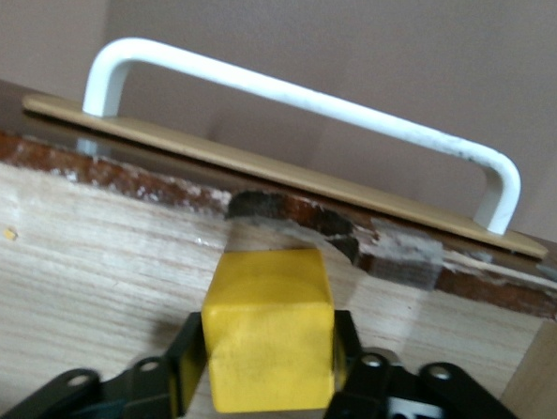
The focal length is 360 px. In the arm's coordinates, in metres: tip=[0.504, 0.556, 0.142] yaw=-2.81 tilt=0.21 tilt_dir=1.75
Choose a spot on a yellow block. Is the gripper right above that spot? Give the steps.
Yellow block: pixel (267, 330)
Spot straight below the gripper: (270, 327)
Gap right in the picture ≈ 0.001 m
Gap up in the picture ≈ 0.019 m
Picture right, in the arm's axes = (cos(yaw), sin(yaw)) = (cos(-2.81), sin(-2.81)) = (-0.946, -0.326)
Picture up, in the arm's axes = (-sin(yaw), cos(yaw)) = (0.326, -0.946)
Move = gap right × picture right + gap up × picture up = 0.001 × (-0.946, -0.326) + 0.019 × (0.326, -0.946) = (0.005, -0.018) m
Goal = tip + move = (0.504, 0.556) + (0.005, -0.018) = (0.509, 0.538) m
Distance to move = √(0.005² + (-0.018)²) = 0.019 m
Lined up (within 0.02 m)? 0.019 < 0.02, so yes
